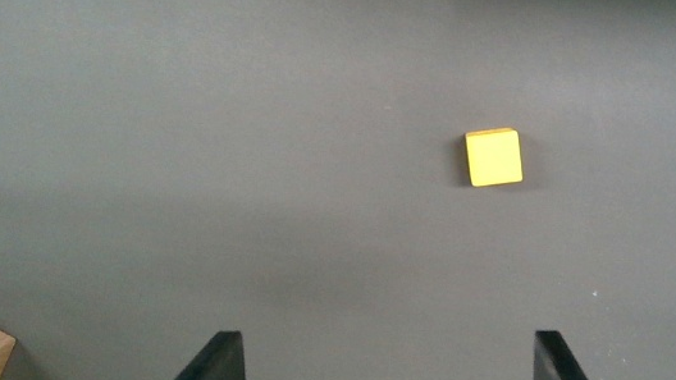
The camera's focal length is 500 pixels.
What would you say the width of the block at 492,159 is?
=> 0.053 m
